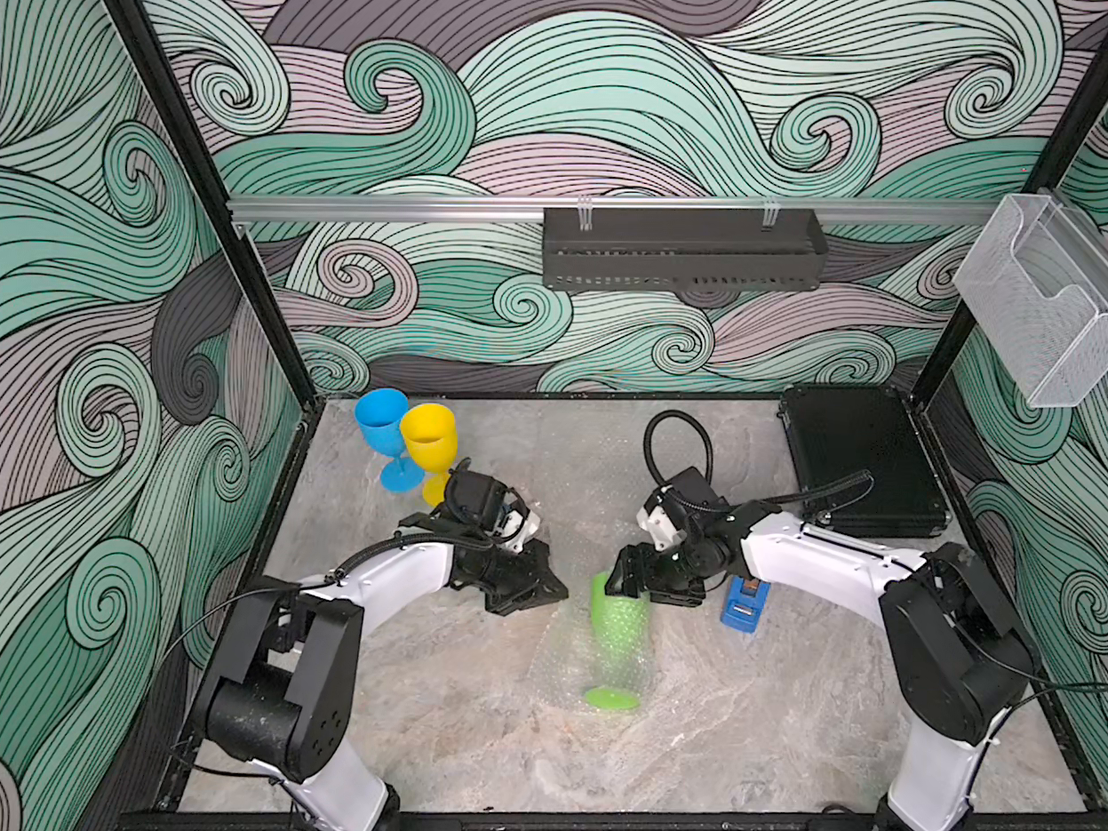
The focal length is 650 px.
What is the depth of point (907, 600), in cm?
49.0
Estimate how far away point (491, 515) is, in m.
0.780
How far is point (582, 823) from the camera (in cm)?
78.0
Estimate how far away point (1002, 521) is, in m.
1.051
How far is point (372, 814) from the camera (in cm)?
63.4
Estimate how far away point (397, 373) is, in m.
1.246
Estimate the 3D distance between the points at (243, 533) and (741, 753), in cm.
83.8
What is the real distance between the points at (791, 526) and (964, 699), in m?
0.214
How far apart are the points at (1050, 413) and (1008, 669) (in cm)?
67.0
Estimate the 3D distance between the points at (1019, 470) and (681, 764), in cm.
69.9
